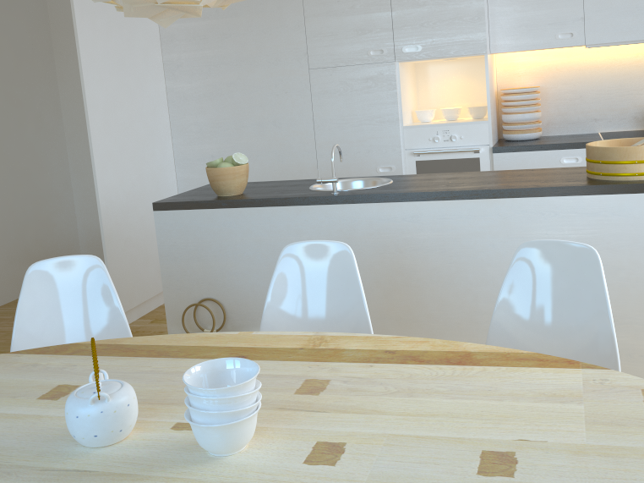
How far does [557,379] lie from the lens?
5.58ft

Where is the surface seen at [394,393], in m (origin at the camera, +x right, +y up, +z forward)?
(0.16, -0.34, 1.71)

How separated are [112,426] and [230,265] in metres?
1.95

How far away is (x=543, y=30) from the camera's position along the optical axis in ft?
15.4

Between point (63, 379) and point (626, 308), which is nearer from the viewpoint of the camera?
point (63, 379)

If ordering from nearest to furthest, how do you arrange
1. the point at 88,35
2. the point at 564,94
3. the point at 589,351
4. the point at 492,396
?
the point at 492,396 → the point at 589,351 → the point at 88,35 → the point at 564,94

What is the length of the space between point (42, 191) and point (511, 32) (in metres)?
3.91

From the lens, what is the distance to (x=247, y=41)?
5126mm

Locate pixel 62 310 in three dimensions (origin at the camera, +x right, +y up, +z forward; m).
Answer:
(-0.92, -0.24, 2.73)

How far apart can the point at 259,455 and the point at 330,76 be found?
12.6ft

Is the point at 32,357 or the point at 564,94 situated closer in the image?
the point at 32,357

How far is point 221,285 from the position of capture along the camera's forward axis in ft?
11.6

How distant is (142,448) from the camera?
157 cm

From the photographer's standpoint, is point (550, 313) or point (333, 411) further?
point (550, 313)

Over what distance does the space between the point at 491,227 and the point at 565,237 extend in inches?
11.8

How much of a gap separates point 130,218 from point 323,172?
1321 millimetres

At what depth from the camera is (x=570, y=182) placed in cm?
306

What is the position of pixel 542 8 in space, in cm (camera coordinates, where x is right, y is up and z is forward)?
(141, 150, 468)

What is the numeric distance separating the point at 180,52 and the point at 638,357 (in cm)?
370

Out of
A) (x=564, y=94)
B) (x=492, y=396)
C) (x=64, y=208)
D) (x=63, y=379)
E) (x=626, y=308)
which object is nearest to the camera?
(x=492, y=396)

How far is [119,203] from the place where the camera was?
484 cm

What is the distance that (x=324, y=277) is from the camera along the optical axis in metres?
2.60

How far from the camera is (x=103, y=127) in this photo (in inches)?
184
